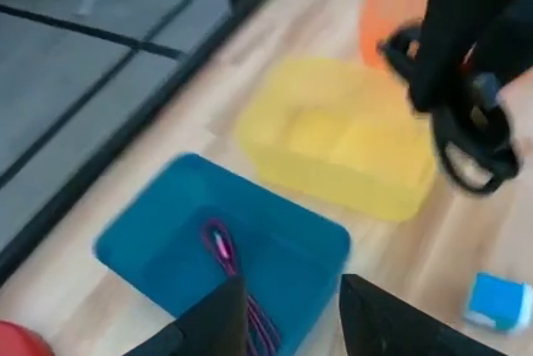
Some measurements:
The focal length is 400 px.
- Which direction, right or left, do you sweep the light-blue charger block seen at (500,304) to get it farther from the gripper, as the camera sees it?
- Right
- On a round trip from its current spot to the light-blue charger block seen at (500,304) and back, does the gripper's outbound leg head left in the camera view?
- No
